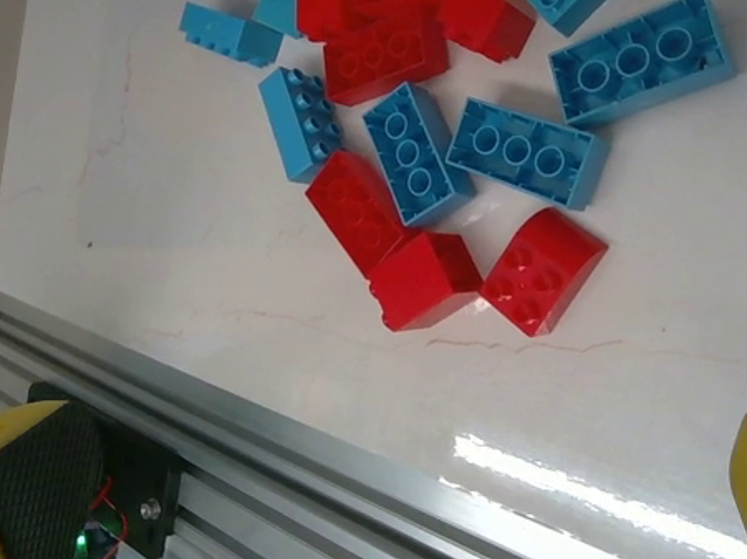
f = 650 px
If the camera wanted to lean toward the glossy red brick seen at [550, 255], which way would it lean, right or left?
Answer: Right
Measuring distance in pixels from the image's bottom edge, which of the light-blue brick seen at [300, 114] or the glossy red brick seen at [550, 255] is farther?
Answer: The light-blue brick
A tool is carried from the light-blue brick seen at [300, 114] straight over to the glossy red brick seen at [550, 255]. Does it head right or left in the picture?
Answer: Right
